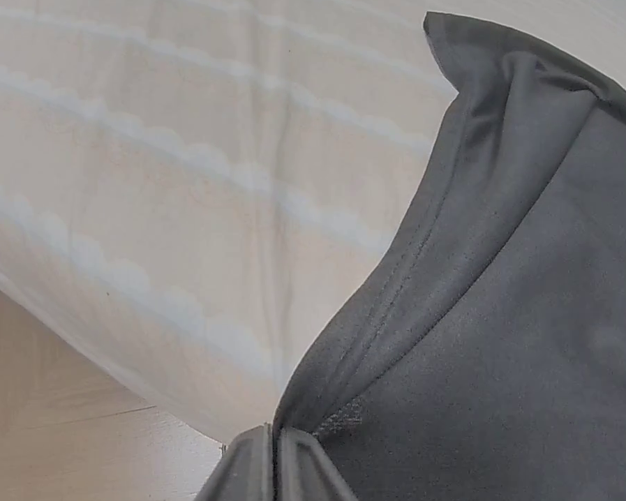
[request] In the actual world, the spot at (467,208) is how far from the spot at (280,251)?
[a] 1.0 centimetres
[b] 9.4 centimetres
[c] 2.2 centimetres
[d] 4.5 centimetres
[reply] b
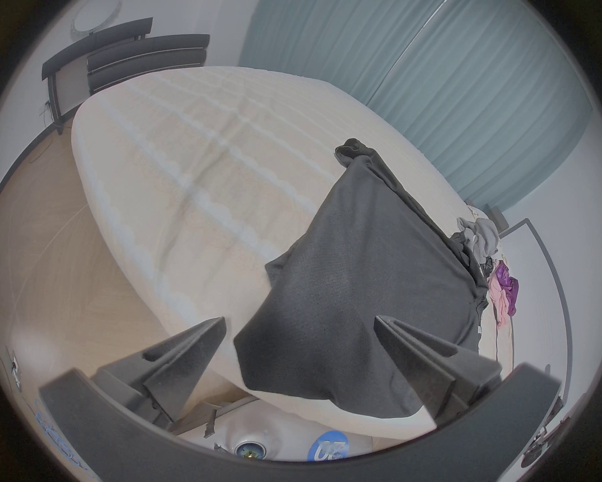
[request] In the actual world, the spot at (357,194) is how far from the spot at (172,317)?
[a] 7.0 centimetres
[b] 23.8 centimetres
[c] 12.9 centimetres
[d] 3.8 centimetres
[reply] b
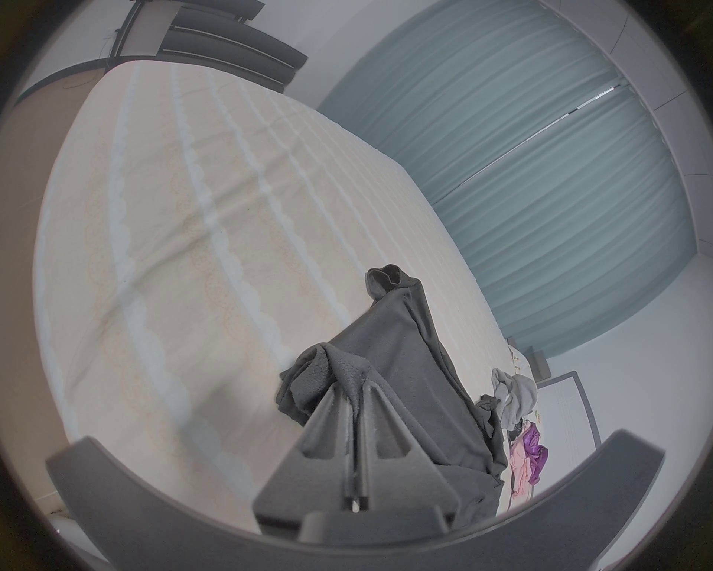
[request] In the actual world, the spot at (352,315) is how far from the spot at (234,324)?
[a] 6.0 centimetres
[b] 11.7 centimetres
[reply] b
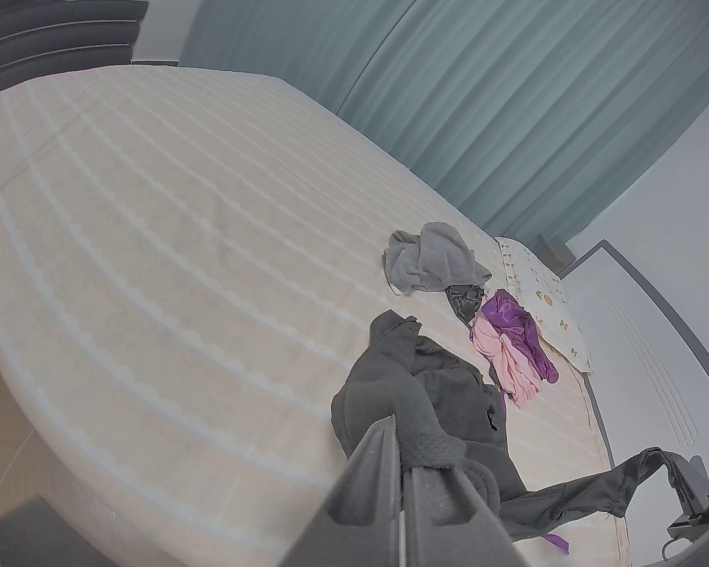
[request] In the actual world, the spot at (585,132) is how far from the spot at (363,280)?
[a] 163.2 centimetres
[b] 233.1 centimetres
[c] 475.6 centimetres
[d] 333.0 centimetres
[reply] a
